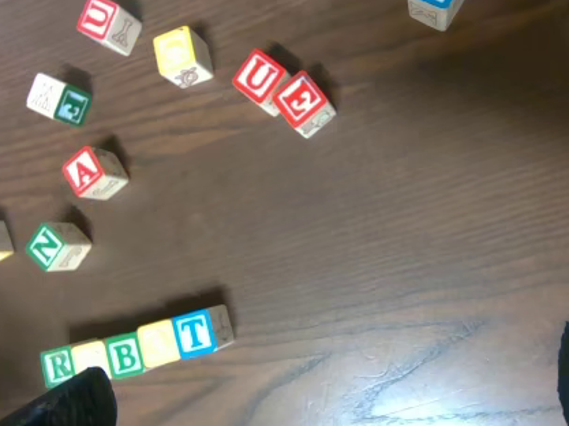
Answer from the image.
Question: Does the pale yellow cube at column 88, row 352 appear on the right-hand side relative to the gripper? Write 1 for yes and 0 for no.
Answer: 0

Question: What's the forward offset of the pale yellow cube at column 88, row 352 from the fingertips along the tool axis, in metres? Digits only.
Answer: 0.192

